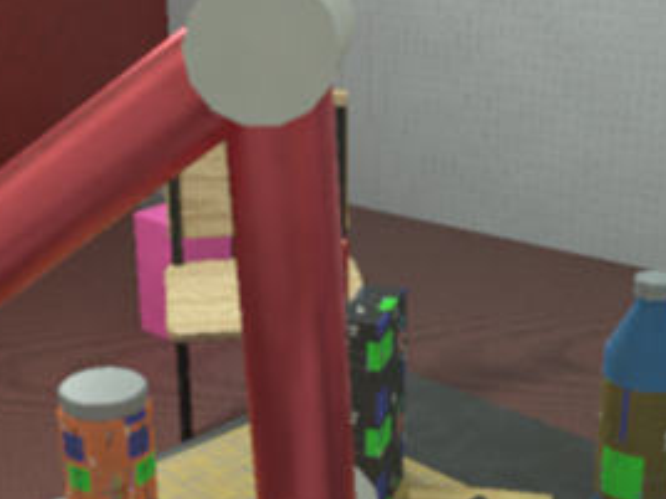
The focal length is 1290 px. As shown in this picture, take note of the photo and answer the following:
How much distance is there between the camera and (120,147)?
690 mm

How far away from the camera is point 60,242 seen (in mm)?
711

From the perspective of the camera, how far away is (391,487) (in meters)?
1.08

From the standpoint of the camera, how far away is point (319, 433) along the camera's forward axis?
75.6cm

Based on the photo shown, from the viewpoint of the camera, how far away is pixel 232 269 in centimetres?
297.2

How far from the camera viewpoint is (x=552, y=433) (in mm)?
1209

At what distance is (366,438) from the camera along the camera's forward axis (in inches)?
40.58

